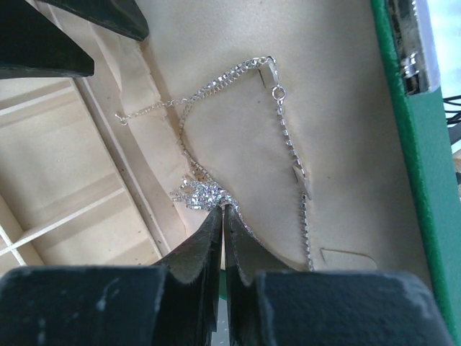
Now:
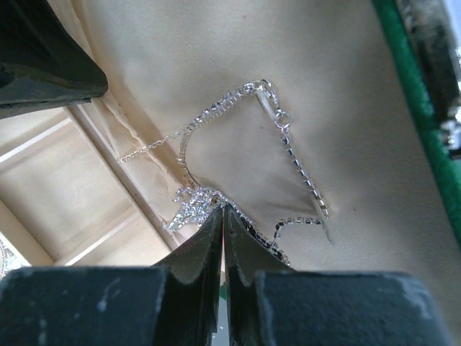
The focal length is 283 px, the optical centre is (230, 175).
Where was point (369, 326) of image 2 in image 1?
on the gripper
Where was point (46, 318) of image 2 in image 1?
on the gripper
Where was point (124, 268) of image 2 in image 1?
on the gripper
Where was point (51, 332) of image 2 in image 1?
on the gripper
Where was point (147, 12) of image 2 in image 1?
out of view
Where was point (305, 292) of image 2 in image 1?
on the gripper
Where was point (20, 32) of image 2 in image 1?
out of view
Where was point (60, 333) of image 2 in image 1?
on the gripper
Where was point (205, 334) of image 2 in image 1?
on the gripper
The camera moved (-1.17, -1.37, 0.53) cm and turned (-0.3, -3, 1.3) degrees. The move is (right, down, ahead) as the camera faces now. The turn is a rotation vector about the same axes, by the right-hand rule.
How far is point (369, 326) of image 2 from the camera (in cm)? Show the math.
Same point in image 1: it moves with the camera, so can't triangulate
Depth ≈ 3.0 cm
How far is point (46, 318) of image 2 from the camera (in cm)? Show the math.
Same point in image 1: it moves with the camera, so can't triangulate
Depth ≈ 3.0 cm
